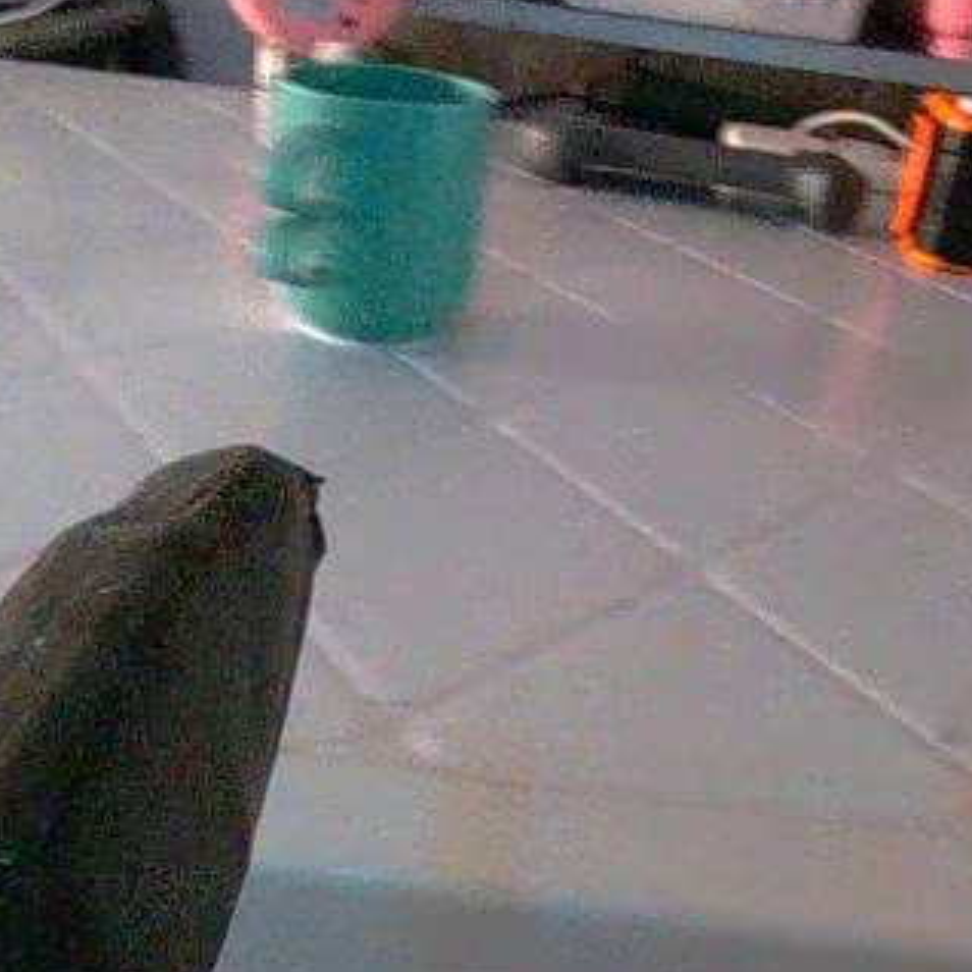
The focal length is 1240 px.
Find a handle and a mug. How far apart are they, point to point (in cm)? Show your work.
Handle: pixel (298, 258), depth ≈ 45.0 cm
Mug: pixel (380, 145), depth ≈ 42.3 cm
Offset in the image plane ≈ 4.9 cm
Depth offset = 45.0 - 42.3 = 2.7 cm
Straight-line distance = √(offset in the image plane² + depth offset²) = √(4.9² + 2.7²) = 5.6 cm
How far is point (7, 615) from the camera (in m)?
0.072
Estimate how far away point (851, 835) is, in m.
0.259
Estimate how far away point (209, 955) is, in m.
0.079
